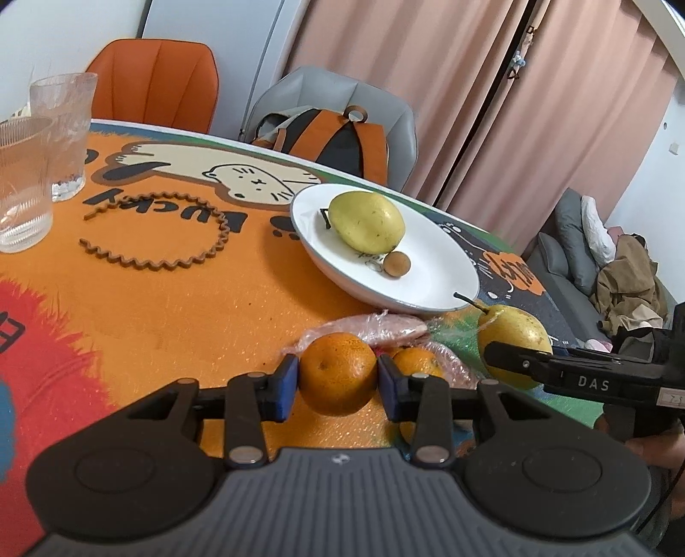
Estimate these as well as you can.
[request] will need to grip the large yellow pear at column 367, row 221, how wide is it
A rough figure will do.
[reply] About 3 in.
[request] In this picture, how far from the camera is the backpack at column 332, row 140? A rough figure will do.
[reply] About 29 in.
